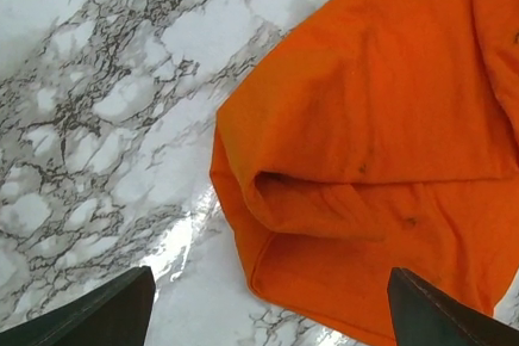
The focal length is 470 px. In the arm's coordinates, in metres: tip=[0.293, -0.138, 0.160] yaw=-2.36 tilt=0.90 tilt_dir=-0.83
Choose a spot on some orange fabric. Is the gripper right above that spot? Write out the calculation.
Orange fabric: pixel (404, 133)
Where the gripper would land: (269, 254)
Offset right in the image ≈ 0.083 m
Offset up in the image ≈ 0.074 m
Image right, in the arm's axes = (cos(yaw), sin(yaw)) = (cos(-2.36), sin(-2.36)) = (-0.710, -0.704)
Image up, in the arm's axes = (-sin(yaw), cos(yaw)) = (0.704, -0.710)
Move = offset right * image right + offset up * image up = 0.083 * (-0.710, -0.704) + 0.074 * (0.704, -0.710) = (-0.007, -0.111) m
Goal = tip + move = (0.293, -0.138) + (-0.007, -0.111) = (0.286, -0.249) m
Length of the move = sqrt((-0.007)^2 + (-0.111)^2) = 0.111 m
Lined up (within 0.02 m)? 0.111 >= 0.02, so no
